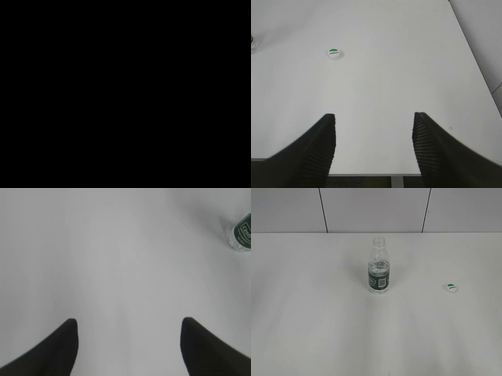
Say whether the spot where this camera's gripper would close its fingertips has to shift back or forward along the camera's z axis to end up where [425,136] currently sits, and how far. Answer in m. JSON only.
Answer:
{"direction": "back", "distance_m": 0.023}

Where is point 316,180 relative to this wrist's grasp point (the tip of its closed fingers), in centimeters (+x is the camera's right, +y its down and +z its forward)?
(-2.5, 1.6, -3.6)

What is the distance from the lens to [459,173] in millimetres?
63

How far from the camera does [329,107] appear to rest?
0.407m

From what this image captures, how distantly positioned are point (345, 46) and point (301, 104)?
20.9 centimetres

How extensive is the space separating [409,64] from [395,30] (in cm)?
14.8

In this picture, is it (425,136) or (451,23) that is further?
(451,23)

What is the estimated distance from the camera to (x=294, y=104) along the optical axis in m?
0.404

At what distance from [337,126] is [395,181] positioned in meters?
0.151

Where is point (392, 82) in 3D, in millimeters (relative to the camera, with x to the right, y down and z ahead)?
(36, -9, 465)

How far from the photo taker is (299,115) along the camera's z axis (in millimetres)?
390

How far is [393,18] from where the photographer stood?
641 mm

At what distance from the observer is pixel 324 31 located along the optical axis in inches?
22.55

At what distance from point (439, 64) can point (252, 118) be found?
1.465 ft

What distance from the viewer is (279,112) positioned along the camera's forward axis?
390 millimetres

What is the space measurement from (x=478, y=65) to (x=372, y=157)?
0.424 metres

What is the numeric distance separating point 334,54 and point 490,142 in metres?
0.399

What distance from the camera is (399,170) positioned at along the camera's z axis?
1.108ft

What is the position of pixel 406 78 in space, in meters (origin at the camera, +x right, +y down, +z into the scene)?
(0.071, -0.020, 0.476)

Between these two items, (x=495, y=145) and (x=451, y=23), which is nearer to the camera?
(x=495, y=145)

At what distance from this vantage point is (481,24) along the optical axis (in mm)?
535

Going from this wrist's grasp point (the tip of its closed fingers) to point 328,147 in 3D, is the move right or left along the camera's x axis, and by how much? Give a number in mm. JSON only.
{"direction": "left", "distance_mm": 25}

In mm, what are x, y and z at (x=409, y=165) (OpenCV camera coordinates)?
(56, 141, 344)

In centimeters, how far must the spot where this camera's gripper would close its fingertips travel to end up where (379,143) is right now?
25.8

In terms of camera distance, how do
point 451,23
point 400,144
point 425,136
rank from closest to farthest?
point 425,136 → point 400,144 → point 451,23

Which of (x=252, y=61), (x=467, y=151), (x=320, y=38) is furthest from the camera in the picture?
(x=320, y=38)

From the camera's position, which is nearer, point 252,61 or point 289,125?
point 289,125
